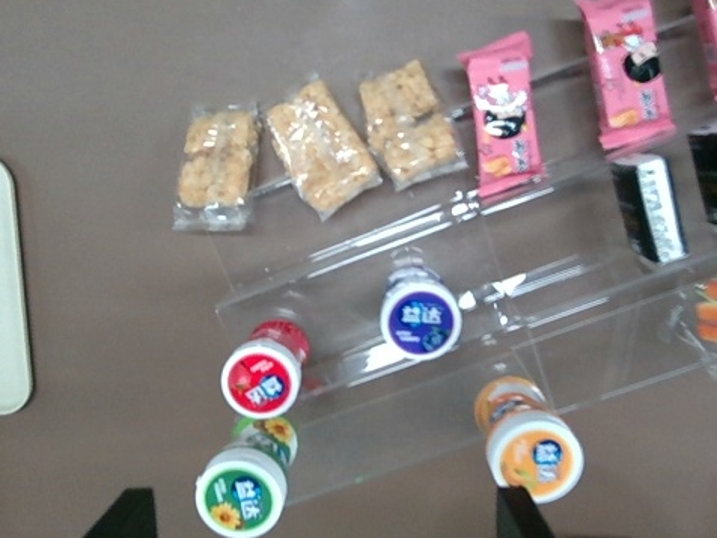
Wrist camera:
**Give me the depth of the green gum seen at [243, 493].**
352 millimetres

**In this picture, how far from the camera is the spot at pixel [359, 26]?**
525 millimetres

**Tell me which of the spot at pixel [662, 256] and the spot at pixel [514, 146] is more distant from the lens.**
The spot at pixel [514, 146]

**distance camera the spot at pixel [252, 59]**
534 millimetres

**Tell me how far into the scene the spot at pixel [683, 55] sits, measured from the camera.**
507 millimetres

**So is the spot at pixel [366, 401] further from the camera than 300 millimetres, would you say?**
Yes

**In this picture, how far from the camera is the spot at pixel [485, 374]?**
568 millimetres

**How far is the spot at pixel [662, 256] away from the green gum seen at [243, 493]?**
325 millimetres

